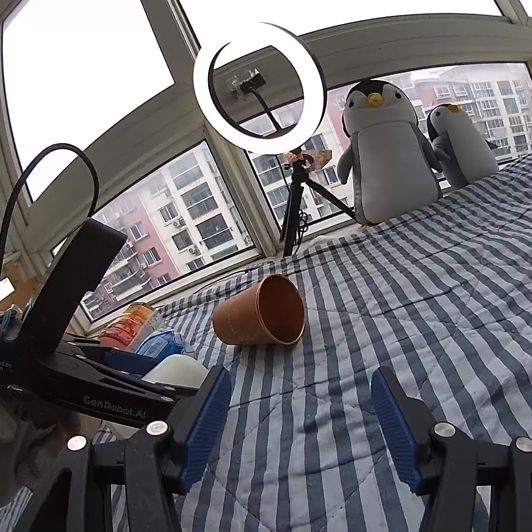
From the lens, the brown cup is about 32.5 centimetres away.
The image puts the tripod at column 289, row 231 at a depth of 52.3 centimetres.
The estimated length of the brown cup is 9.9 centimetres.
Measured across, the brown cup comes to 6.2 centimetres.
